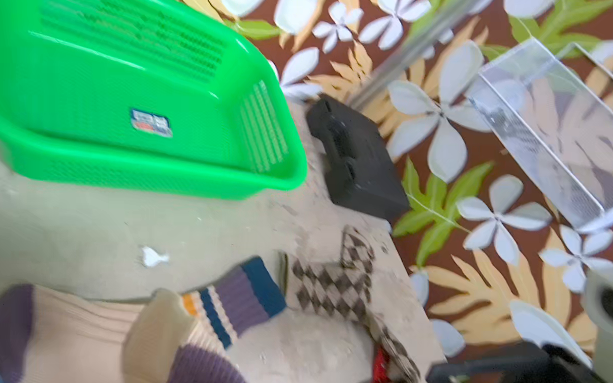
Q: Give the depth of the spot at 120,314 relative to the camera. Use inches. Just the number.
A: 12
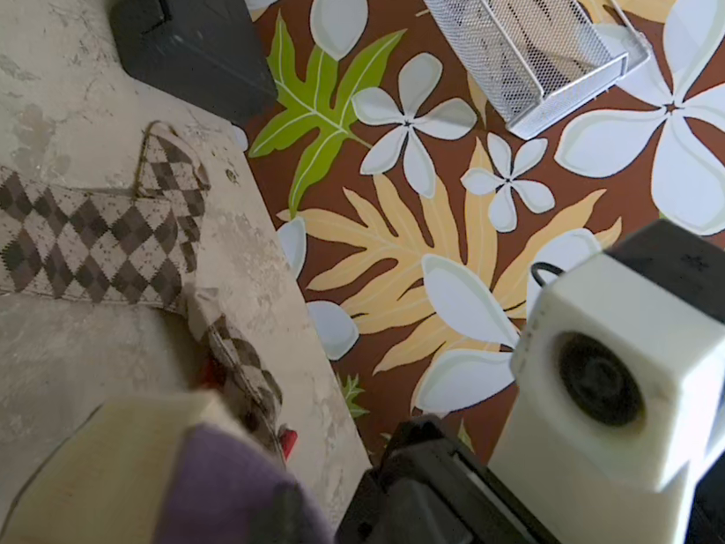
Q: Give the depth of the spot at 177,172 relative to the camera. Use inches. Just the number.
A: 20
